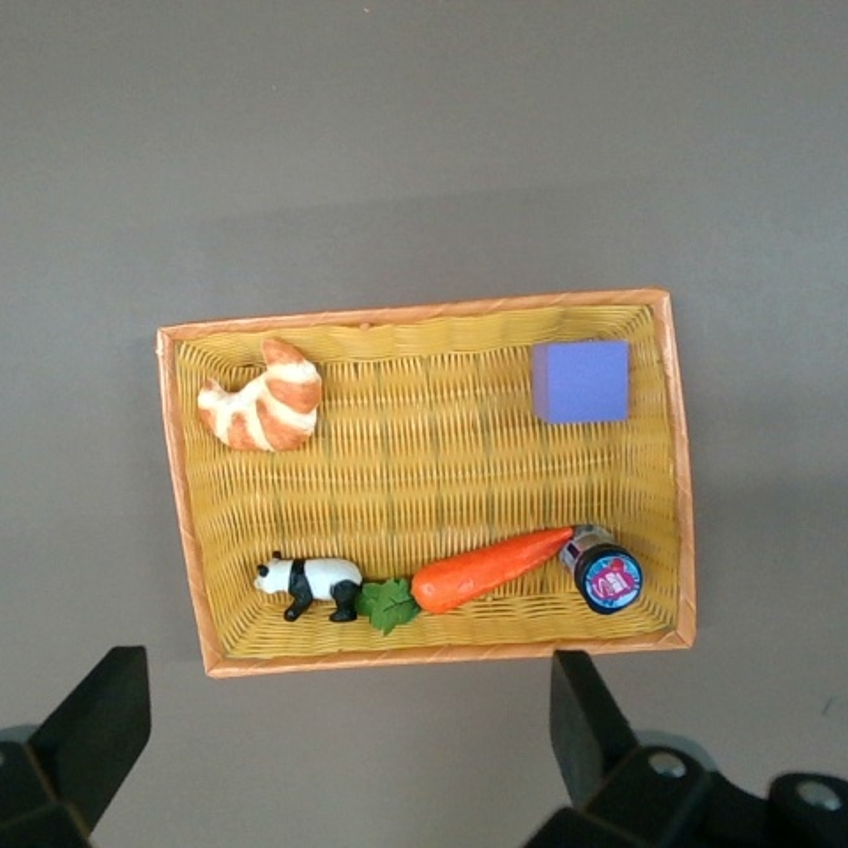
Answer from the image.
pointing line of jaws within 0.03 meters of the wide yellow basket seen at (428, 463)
Nope.
